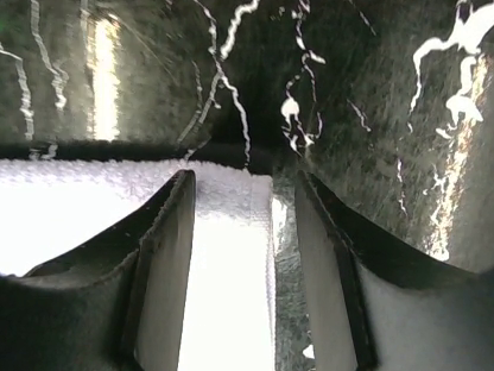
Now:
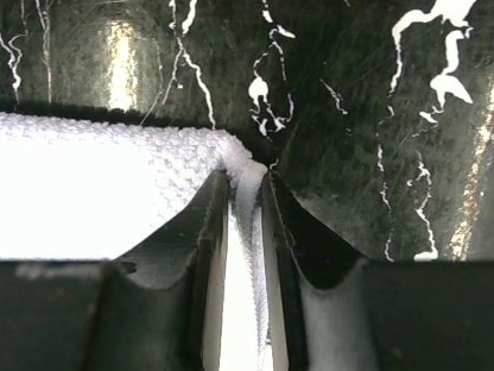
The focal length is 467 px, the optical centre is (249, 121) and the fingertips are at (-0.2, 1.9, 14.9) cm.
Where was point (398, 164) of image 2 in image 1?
[415, 175]
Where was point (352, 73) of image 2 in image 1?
[376, 94]
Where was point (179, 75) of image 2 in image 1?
[217, 96]
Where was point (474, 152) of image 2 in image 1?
[483, 165]
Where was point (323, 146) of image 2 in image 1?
[348, 160]
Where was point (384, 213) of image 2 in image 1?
[401, 219]
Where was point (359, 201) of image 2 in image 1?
[379, 209]
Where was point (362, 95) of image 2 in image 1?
[385, 114]
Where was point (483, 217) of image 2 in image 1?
[490, 221]
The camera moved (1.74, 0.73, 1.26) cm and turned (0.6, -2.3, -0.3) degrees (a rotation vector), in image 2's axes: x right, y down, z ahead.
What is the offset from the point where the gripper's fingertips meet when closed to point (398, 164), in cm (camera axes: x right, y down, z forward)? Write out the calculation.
In image 1: (415, 175)
Lens distortion: small
Corrected for the turn = (415, 175) rotated by (-0.6, 2.3, 0.3) degrees = (436, 182)
Shift in x = 436 - 398 = 38 px
Pixels from centre = 436 - 249 = 187 px
Depth = (focal length · move right - pixels from centre · move ahead) / shift = (467 · 1.74 - 187 · 1.26) / 38 = (812.58 - 235.62) / 38 = 576.96 / 38 = 15.2 cm
Right of the camera = (x - centre x) · depth / focal length = (398 - 249) · 15.2 / 467 = 4.8 cm
Down from the camera = (y - centre y) · depth / focal length = (164 - 121) · 15.2 / 467 = 1.4 cm
Offset = (right, down, depth) - fingertips = (4.8, 1.4, 15.2) - (-0.2, 1.9, 14.9) = (5.0, -0.5, 0.3) cm
Between the fingers? no
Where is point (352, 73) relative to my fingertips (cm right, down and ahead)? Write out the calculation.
In image 1: (376, 94)
Lens distortion: small
Corrected for the turn = (376, 94) rotated by (-0.6, 2.3, 0.3) degrees = (396, 99)
Shift in x = 396 - 352 = 44 px
Pixels from centre = 396 - 249 = 147 px
Depth = (focal length · move right - pixels from centre · move ahead) / shift = (467 · 1.74 - 147 · 1.26) / 44 = (812.58 - 185.22) / 44 = 627.36 / 44 = 14.3 cm
Right of the camera = (x - centre x) · depth / focal length = (352 - 249) · 14.3 / 467 = 3.2 cm
Down from the camera = (y - centre y) · depth / focal length = (73 - 121) · 14.3 / 467 = -1.5 cm
Offset = (right, down, depth) - fingertips = (3.2, -1.5, 14.3) - (-0.2, 1.9, 14.9) = (3.4, -3.4, -0.6) cm
Between the fingers? no
